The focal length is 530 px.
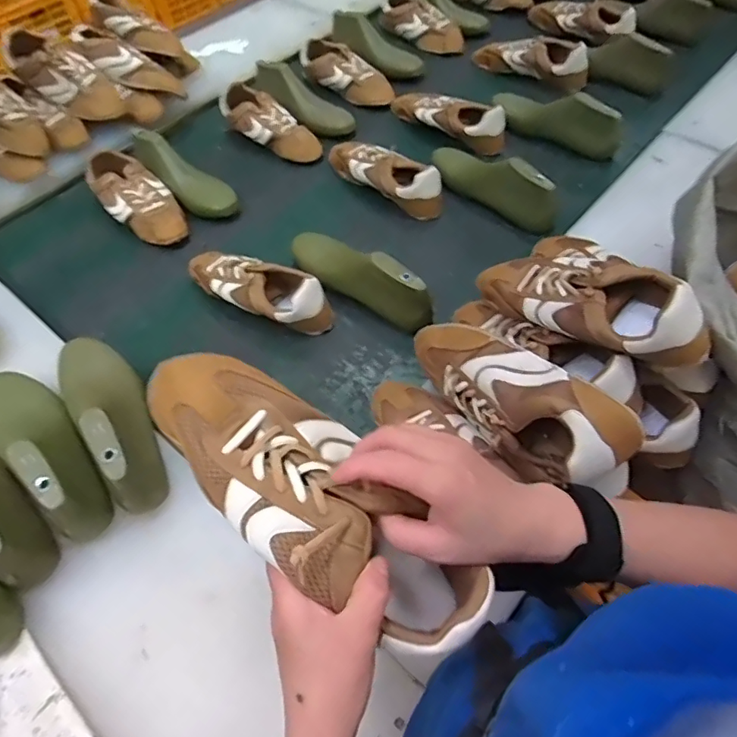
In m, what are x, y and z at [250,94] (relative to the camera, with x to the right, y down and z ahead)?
(-0.237, -0.552, 1.072)

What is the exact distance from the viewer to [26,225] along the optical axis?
1.018 meters

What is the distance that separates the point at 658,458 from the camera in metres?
0.627

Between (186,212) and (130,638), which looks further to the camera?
(186,212)

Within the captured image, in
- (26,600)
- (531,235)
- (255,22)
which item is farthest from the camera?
(255,22)

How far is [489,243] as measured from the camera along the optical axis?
3.027 feet

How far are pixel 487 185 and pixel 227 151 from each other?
557 mm

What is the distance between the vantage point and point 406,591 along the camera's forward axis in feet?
1.241

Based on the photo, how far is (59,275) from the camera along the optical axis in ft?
3.029

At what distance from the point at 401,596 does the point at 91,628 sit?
372 millimetres

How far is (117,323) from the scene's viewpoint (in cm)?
85.1

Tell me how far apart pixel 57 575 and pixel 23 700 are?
0.385 feet

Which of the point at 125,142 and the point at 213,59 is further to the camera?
the point at 213,59

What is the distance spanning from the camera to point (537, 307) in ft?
2.002

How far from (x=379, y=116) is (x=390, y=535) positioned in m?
1.072

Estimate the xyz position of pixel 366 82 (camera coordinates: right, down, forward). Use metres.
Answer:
(-0.004, -0.637, 1.186)

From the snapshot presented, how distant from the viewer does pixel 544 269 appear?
0.636 m

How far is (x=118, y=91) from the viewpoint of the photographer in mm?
1091

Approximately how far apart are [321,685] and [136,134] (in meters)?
1.043

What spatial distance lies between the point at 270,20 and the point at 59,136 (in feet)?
2.180

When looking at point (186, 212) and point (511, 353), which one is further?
point (186, 212)

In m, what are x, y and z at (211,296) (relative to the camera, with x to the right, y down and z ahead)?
(-0.251, -0.116, 0.853)

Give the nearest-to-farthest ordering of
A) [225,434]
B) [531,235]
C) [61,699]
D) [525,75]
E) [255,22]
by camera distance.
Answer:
[225,434] < [61,699] < [531,235] < [525,75] < [255,22]
